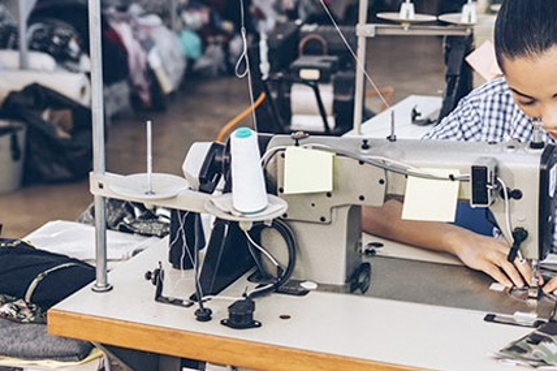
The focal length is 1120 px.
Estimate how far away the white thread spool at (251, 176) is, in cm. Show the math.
Edges: (245, 126), (250, 214)
Physical size: about 12.5 cm
Size in pixels = sqrt((250 - 245)^2 + (214 - 126)^2) = 88 px
Depth = focal length * physical size / size in pixels = 1120 * 12.5 / 88 = 159.1 cm
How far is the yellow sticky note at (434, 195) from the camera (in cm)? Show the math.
Edges: (404, 194), (459, 194)
Physical size: about 8.2 cm
Size in pixels = 459 - 404 = 55 px
Depth = focal length * physical size / size in pixels = 1120 * 8.2 / 55 = 167.0 cm
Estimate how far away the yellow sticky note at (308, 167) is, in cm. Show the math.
Edges: (282, 170), (333, 170)
Physical size: about 7.7 cm
Size in pixels = 333 - 282 = 51 px
Depth = focal length * physical size / size in pixels = 1120 * 7.7 / 51 = 169.1 cm
